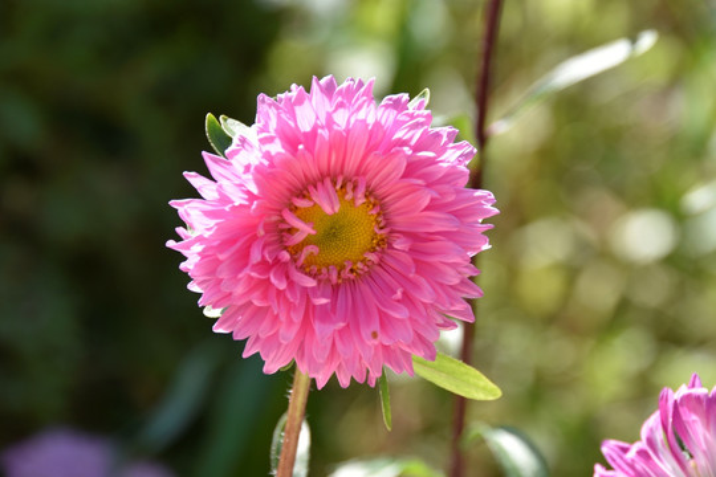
measured depth of the green sepal seen at <456, 378> (inches) = 11.3
how much farther the green leaf seen at <576, 74> is than the surface at <300, 151> (inches) = 4.0
camera-to-surface at <255, 236> distance (inches) = 10.8
spatial distance the green leaf seen at <576, 74> to the surface at <255, 236> (inches) = 5.0
the surface at <295, 256> depth from viewpoint (inches) = 11.0
the surface at <263, 318> range from camera (inches) = 10.6
Euclidean the green sepal seen at <456, 378>–the surface at <263, 318> (inches) = 1.6
